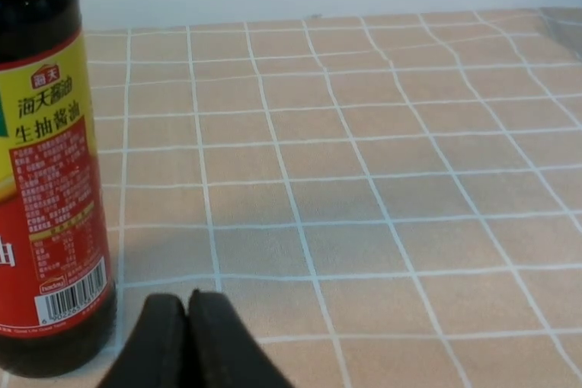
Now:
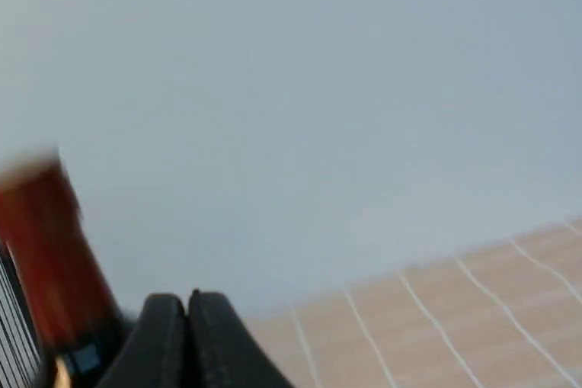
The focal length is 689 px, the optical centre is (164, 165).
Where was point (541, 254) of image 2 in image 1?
[441, 30]
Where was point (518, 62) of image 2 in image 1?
out of view
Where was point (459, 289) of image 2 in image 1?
[355, 45]
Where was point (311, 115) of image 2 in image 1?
out of view
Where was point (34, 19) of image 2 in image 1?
out of view
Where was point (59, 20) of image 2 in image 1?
out of view
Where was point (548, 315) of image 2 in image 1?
[430, 83]
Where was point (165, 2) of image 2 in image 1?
out of view
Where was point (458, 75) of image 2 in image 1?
out of view
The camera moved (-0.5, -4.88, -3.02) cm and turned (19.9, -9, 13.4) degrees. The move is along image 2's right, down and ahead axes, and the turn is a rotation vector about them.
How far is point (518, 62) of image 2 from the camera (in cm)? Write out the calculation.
In image 1: out of view, so can't triangulate
Depth: about 54.0 cm
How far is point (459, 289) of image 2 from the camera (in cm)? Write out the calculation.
In image 1: (355, 45)
Lens distortion: small
With the camera's turn undone = (355, 45) rotated by (-19.9, 9, -13.4) degrees = (468, 229)
Shift in y = 229 - 289 = -60 px
Pixels from centre = 229 - 165 = 64 px
Depth = (focal length * move down - pixels from centre * move ahead) / shift = (689 * (-4.88) - 64 * (-3.02)) / (-60) = (-3362.32 - (-193.28)) / (-60) = -3169.04 / (-60) = 52.8 cm
